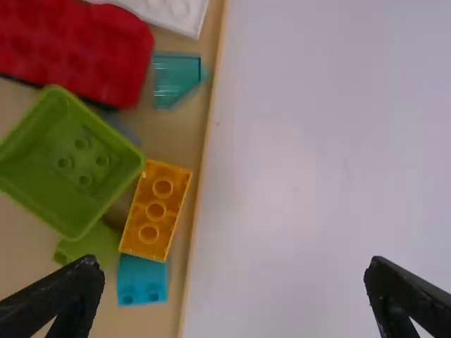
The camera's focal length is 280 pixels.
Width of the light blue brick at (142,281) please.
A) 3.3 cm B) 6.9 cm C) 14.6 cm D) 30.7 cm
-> A) 3.3 cm
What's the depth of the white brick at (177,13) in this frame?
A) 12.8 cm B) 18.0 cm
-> B) 18.0 cm
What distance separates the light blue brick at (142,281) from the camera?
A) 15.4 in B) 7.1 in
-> B) 7.1 in
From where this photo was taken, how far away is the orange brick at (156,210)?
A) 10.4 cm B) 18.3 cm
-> B) 18.3 cm
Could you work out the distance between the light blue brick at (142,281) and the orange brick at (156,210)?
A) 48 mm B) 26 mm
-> A) 48 mm
